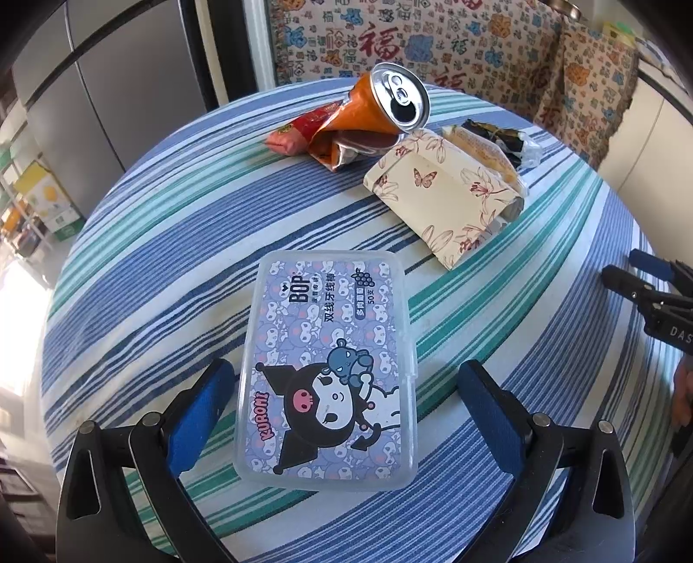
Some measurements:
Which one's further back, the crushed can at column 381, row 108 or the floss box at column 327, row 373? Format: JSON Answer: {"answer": "crushed can"}
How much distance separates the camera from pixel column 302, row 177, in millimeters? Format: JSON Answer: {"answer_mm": 180}
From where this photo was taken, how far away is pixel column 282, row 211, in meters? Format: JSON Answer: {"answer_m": 0.162}
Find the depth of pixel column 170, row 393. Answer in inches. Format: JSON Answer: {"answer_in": 4.0}
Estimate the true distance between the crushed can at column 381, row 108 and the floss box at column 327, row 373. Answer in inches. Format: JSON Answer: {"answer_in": 5.6}
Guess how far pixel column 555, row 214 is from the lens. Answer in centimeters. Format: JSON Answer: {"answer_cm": 16.8}
